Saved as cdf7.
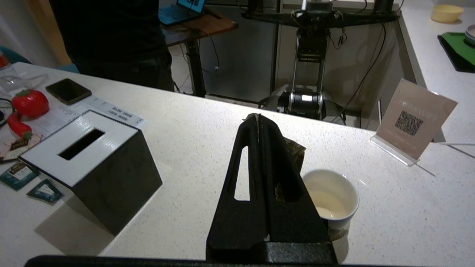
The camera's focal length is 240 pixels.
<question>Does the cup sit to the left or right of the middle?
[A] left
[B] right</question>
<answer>[B] right</answer>
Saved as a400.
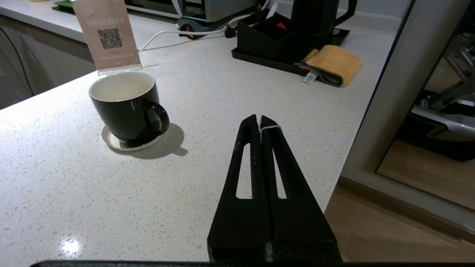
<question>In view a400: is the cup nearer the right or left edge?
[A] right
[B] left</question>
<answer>[B] left</answer>
